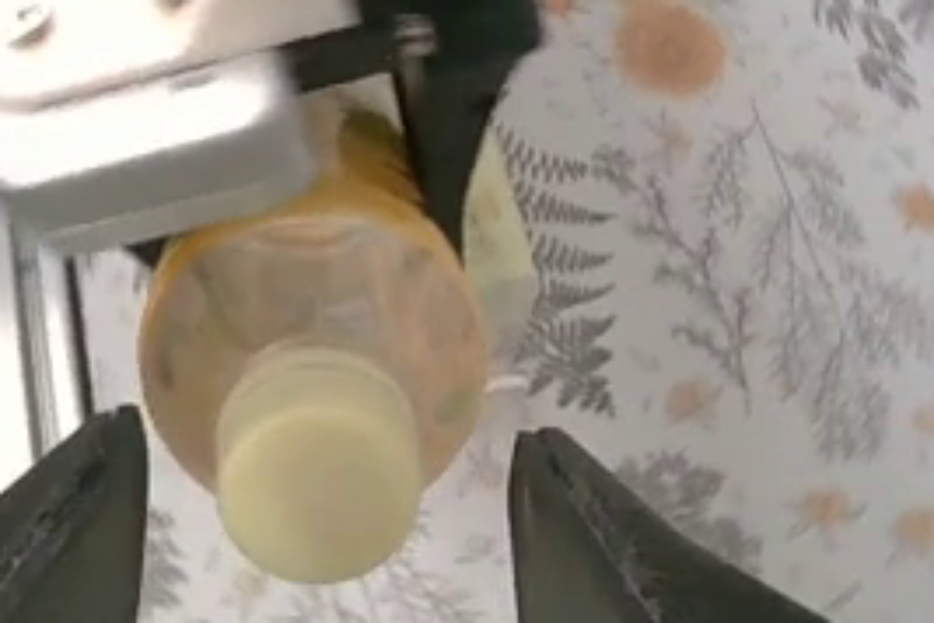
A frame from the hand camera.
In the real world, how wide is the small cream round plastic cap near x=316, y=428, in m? 0.029 meters
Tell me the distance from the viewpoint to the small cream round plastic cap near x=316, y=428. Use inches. 7.6 inches
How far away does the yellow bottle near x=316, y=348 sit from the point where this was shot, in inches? 8.1 inches
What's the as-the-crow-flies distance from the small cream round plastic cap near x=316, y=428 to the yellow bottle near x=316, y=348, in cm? 1.6 centimeters
